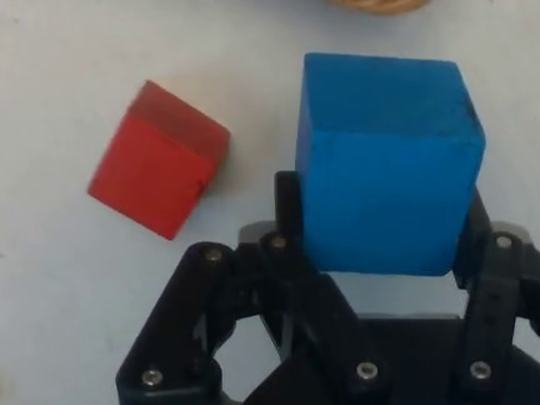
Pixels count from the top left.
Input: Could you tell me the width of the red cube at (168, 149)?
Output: Roughly 4.7 centimeters.
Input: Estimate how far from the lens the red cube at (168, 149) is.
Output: Roughly 35.5 centimeters.
